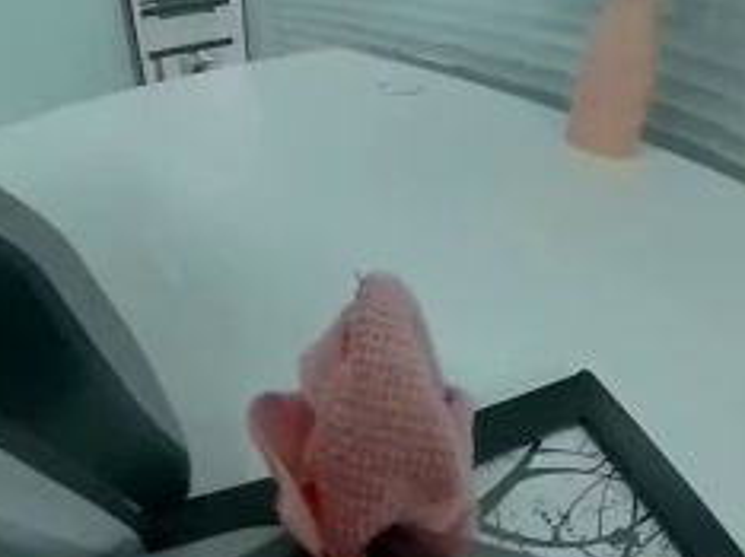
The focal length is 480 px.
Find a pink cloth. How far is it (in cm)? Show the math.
Pixel: (374, 450)
Edge pixels: (280, 505), (472, 445)
Apparent size = √((472 − 280)² + (505 − 445)²) = 201 px
Physical size ≈ 4.4 cm
Depth = focal length × physical size ÷ apparent size = 480 × 4.4 ÷ 201 = 10.5 cm
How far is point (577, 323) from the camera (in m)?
0.191
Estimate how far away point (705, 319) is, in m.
0.190
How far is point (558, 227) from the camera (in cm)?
25.0
